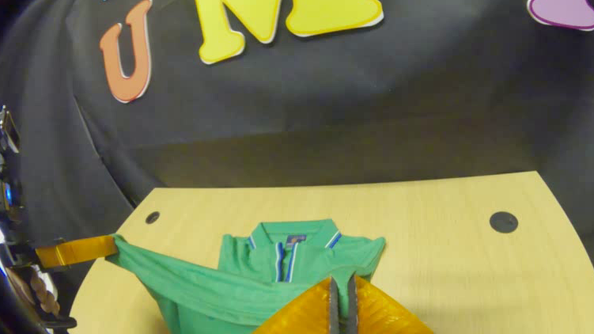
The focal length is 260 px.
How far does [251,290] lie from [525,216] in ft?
1.496

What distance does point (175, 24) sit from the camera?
1.314 feet

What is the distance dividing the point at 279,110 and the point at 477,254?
42.4 cm

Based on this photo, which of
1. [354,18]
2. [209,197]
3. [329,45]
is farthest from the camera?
[209,197]

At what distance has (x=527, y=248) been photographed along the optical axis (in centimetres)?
25.2

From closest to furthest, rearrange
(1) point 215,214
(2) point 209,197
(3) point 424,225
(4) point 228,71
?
(3) point 424,225 → (4) point 228,71 → (1) point 215,214 → (2) point 209,197

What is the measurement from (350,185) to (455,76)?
33.1 centimetres

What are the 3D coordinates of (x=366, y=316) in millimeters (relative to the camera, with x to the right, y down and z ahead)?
(27, 75, 90)

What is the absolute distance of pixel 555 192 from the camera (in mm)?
326

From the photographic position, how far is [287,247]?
1.414 ft

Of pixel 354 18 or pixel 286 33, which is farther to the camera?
pixel 286 33

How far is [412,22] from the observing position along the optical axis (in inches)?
10.42

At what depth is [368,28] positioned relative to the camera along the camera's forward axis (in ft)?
0.969

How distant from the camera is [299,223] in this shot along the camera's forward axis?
47.2 cm

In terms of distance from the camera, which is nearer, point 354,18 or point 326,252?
point 354,18

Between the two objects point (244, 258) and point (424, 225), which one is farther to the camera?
point (244, 258)

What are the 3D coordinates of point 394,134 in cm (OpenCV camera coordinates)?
(16.3, -6.3, 40.3)

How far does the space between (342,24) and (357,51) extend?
50mm

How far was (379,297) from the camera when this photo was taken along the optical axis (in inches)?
4.19

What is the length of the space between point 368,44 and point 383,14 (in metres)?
0.057

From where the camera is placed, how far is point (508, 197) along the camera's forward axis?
1.160 feet

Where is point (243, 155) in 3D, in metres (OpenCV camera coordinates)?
(-0.117, -0.028, 0.538)

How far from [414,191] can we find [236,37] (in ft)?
1.543
